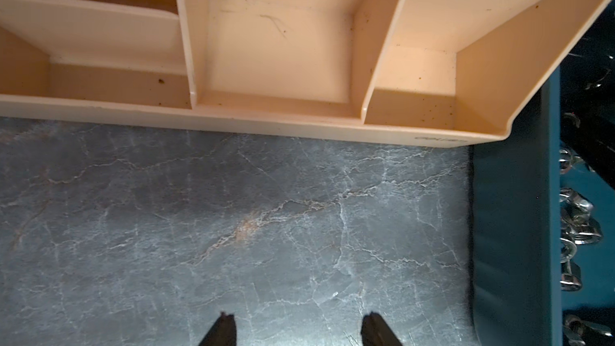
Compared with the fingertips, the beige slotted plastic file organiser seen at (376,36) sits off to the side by 0.03 meters right.
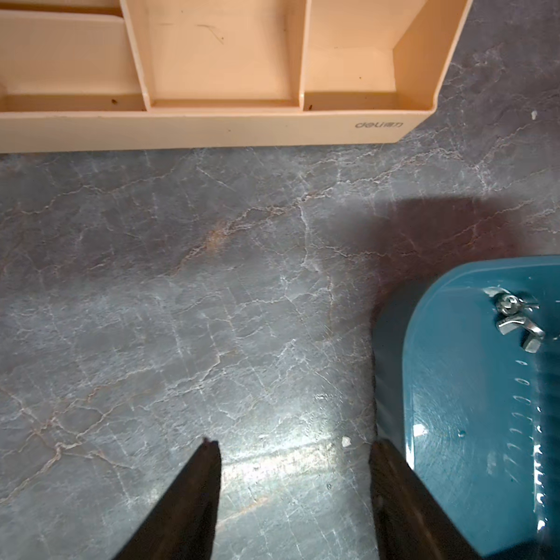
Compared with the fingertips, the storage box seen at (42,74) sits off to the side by 0.13 meters left.
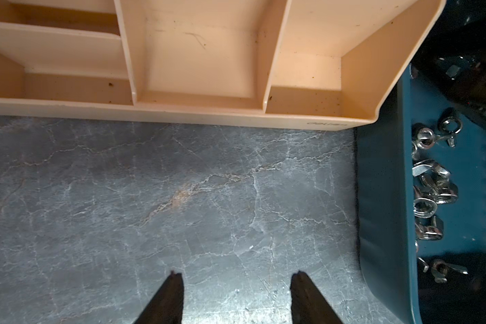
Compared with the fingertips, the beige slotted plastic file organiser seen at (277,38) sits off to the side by 0.02 meters right.
